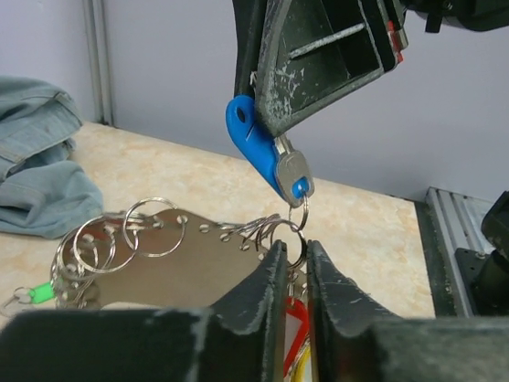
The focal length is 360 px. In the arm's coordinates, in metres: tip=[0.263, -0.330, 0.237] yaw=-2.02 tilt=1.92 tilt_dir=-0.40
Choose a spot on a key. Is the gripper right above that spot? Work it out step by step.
Key: pixel (291, 171)
Spot straight below the gripper: (297, 249)
Error right in the image: about -0.007 m
Error up in the image: about 0.005 m
Image right, in the arm's axes = (cos(yaw), sin(yaw)) = (cos(-2.02), sin(-2.02)) = (-0.434, -0.901)
Image up, in the arm's axes = (-sin(yaw), cos(yaw)) = (0.901, -0.434)
Move = error right * image right + error up * image up = -0.007 * (-0.434, -0.901) + 0.005 * (0.901, -0.434) = (0.008, 0.004) m
New position = tip + move = (0.263, -0.330) + (0.008, 0.004) = (0.271, -0.326) m
Distance to move = sqrt(0.008^2 + 0.004^2) = 0.009 m
Lined up (within 0.02 m)? 0.009 < 0.02, so yes
